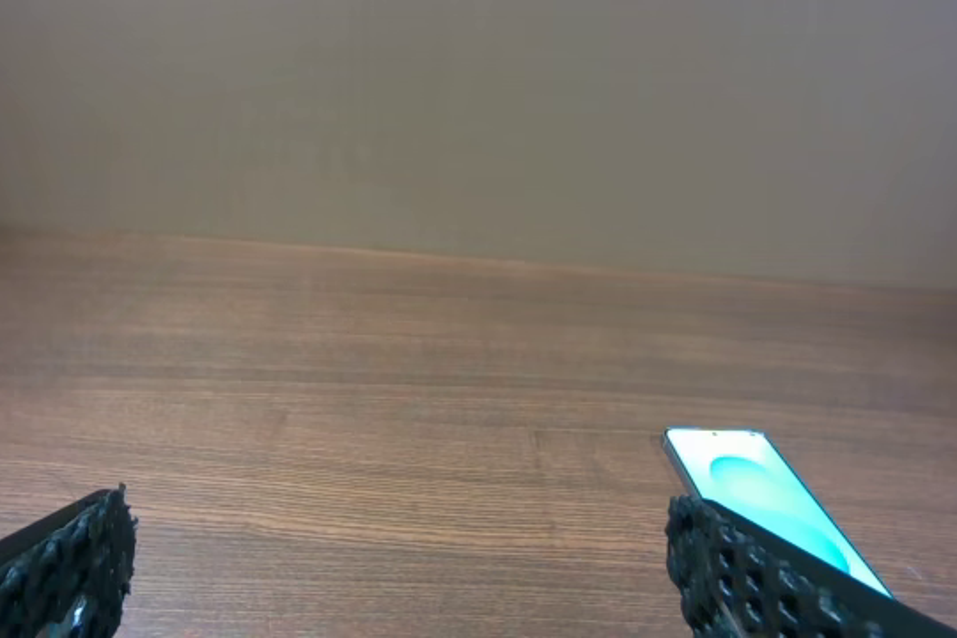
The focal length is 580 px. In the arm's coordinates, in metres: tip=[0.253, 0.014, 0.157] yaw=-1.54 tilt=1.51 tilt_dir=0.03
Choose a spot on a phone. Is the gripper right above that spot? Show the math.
Phone: pixel (732, 466)
Going straight down, the gripper lands: below the image
Gap right in the image ≈ 0.209 m
Gap up in the image ≈ 0.199 m
Image right, in the arm's axes = (cos(yaw), sin(yaw)) = (cos(-1.54), sin(-1.54)) = (0.031, -1.000)
Image up, in the arm's axes = (-sin(yaw), cos(yaw)) = (1.000, 0.031)
Move = gap right × image right + gap up × image up = 0.209 × (0.031, -1.000) + 0.199 × (1.000, 0.031) = (0.205, -0.203) m
Goal = tip + move = (0.253, 0.014) + (0.205, -0.203) = (0.458, -0.189) m
Distance to move = √(0.205² + (-0.203)²) = 0.289 m
Lined up (within 0.02 m)? 0.289 ≥ 0.02, so no
